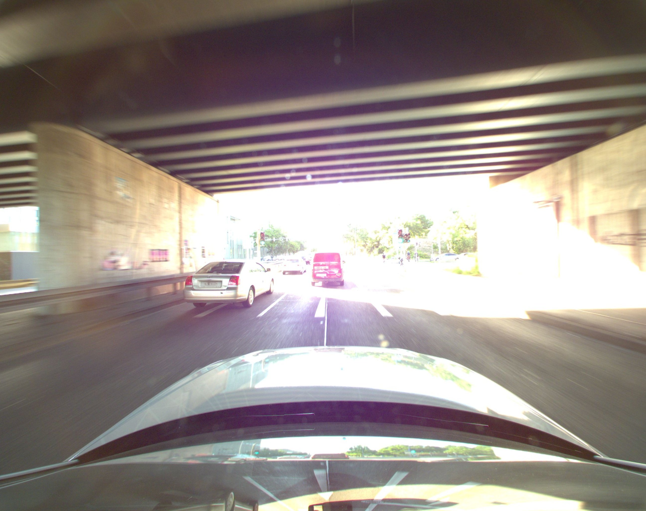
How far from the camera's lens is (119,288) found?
6.43 metres

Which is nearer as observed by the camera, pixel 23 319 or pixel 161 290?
pixel 23 319

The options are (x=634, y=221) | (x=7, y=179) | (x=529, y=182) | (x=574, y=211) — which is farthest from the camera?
(x=7, y=179)

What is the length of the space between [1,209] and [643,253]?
106ft

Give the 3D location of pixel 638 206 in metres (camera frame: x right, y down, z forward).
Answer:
(8.43, -1.28, 6.56)

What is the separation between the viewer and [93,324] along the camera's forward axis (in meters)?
5.14

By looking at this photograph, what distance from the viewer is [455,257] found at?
37860 mm

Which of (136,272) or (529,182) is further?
(529,182)

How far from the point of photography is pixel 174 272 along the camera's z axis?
10025 mm

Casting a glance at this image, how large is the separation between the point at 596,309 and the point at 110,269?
1269 centimetres

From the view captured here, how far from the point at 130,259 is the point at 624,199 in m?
14.9

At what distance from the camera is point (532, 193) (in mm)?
9950

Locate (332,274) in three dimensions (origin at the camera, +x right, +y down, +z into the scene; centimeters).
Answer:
(24, 97, 1194)

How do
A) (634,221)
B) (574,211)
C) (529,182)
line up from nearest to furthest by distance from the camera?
(634,221)
(574,211)
(529,182)

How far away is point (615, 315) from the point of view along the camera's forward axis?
5070 millimetres

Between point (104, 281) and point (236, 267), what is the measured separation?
12.2 feet

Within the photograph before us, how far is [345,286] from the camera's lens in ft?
39.5

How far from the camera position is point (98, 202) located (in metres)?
6.72

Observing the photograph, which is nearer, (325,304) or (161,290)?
(325,304)

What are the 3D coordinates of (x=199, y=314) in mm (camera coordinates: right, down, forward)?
(-3425, 1588, 6464)

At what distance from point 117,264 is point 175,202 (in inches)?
152

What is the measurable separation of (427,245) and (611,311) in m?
59.5

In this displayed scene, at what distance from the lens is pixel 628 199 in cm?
677
